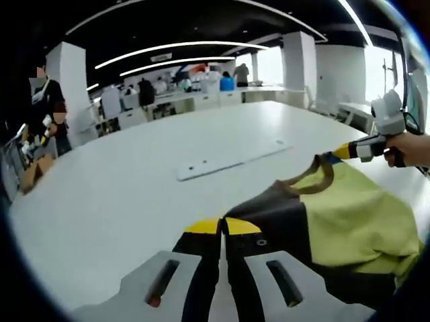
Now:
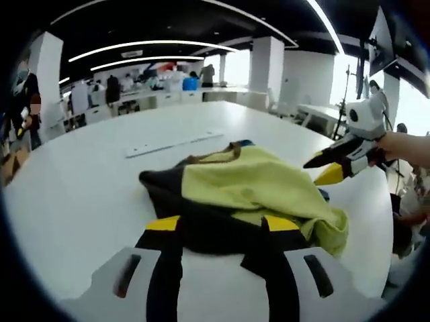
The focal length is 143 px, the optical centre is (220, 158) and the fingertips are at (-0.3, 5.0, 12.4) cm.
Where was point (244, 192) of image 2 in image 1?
[371, 238]
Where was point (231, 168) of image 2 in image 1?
[352, 205]
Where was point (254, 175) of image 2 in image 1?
[372, 214]
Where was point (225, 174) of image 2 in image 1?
[347, 215]
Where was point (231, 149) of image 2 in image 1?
[318, 167]
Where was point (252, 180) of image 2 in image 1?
[371, 218]
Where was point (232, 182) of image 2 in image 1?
[356, 225]
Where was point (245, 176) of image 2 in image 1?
[365, 215]
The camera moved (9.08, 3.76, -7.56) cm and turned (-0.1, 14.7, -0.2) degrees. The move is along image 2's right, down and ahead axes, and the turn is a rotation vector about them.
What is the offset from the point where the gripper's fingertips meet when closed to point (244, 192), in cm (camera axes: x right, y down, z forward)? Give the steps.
Match in image 1: (371, 238)
Lens distortion: too large to triangulate
Estimated depth ≈ 17.3 cm
Right of the camera = (x - centre x) × depth / focal length = (244 - 220) × 17.3 / 143 = 2.9 cm
Down from the camera = (y - centre y) × depth / focal length = (192 - 158) × 17.3 / 143 = 4.1 cm
Offset = (right, down, depth) - fingertips = (2.9, 4.1, 17.3) - (-0.3, 5.0, 12.4) = (3.2, -0.9, 4.9) cm
Between the fingers? no
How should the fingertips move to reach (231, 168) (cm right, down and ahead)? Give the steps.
Match in image 1: (352, 205)
Lens distortion: too large to triangulate
Estimated depth ≈ 19.8 cm
Right of the camera = (x - centre x) × depth / focal length = (231 - 220) × 19.8 / 143 = 1.5 cm
Down from the camera = (y - centre y) × depth / focal length = (168 - 158) × 19.8 / 143 = 1.4 cm
Offset = (right, down, depth) - fingertips = (1.5, 1.4, 19.8) - (-0.3, 5.0, 12.4) = (1.8, -3.6, 7.4) cm
Between the fingers? no
